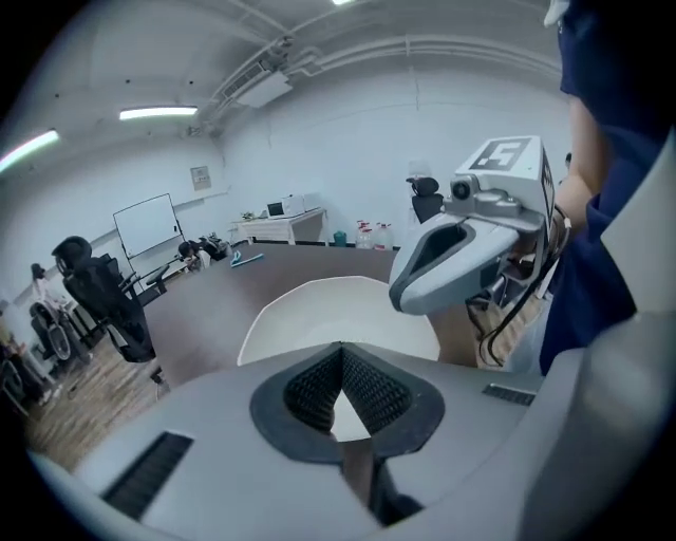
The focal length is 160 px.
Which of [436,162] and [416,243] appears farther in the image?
[436,162]

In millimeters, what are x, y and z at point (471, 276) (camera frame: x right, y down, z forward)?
(85, 6, 86)

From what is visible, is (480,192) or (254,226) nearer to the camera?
(480,192)

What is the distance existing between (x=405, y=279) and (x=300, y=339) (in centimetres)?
30.1

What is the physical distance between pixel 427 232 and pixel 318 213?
2641 millimetres

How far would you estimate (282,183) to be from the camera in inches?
113.49

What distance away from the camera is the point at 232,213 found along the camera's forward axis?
3850 mm

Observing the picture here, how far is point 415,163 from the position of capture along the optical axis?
190.3 cm

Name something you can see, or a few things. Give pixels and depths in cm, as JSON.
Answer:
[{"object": "pan", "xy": [316, 312], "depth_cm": 37.6}]

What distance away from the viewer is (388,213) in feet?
7.761

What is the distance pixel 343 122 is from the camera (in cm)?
199.1

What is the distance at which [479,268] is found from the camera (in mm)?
84

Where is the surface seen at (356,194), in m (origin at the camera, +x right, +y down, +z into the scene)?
(0.267, -1.163, 2.445)

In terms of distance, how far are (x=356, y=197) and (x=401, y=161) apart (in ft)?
2.883

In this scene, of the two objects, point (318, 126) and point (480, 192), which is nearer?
point (480, 192)

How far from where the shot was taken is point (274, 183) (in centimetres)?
296.2

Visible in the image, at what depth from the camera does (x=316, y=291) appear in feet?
1.263

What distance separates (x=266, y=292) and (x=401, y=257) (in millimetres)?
523
